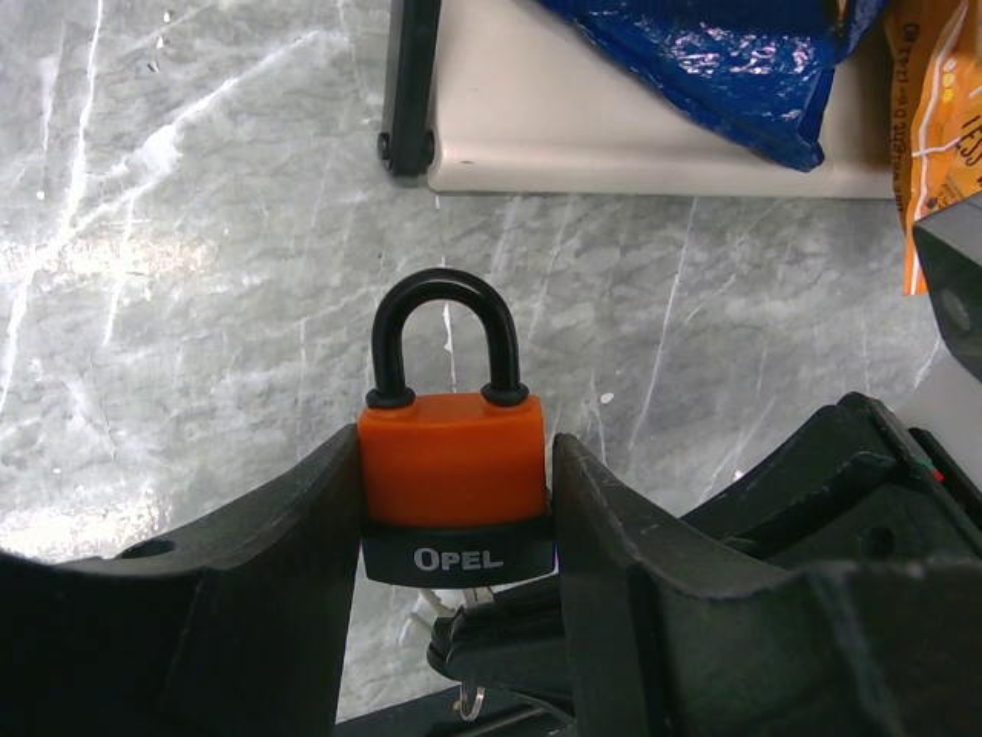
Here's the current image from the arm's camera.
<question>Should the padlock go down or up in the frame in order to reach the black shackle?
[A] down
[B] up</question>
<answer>B</answer>
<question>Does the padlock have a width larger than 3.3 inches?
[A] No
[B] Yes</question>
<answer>A</answer>
